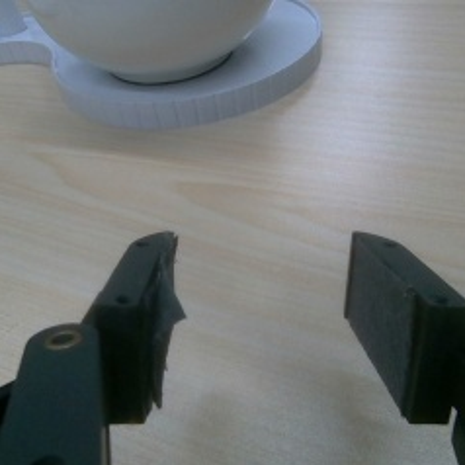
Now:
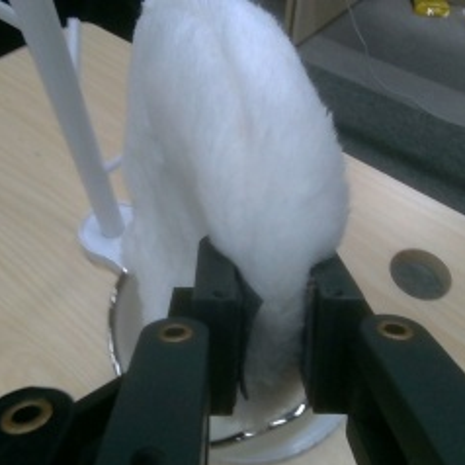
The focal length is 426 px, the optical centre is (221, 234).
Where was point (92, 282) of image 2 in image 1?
[3, 74]
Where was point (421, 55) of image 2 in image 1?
hidden
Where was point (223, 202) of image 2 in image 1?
out of view
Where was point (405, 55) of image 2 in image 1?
hidden
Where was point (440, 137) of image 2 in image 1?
hidden
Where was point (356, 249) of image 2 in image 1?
out of view
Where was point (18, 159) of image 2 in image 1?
out of view
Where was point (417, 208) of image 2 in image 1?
out of view
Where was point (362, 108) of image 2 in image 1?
hidden
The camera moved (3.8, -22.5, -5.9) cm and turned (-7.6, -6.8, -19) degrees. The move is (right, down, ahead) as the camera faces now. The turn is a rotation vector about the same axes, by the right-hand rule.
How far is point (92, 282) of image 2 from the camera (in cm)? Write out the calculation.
Same point in image 1: (3, 74)
Lens distortion: small
Without the rotation = (3, 74) rotated by (7.6, 6.8, 19) degrees = (123, -42)
Disparity in y = -42 - 282 = -324 px
Pixels from centre = -42 - 234 = -276 px
Depth = (focal length * move down - pixels from centre * move ahead) / disparity = (426 * (-22.5) - (-276) * (-5.9)) / (-324) = (-9585 - 1628.4) / (-324) = -11213.4 / (-324) = 34.6 cm
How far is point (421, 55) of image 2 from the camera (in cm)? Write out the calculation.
Same point in image 1: hidden, so can't triangulate
Estimated depth: about 168.7 cm
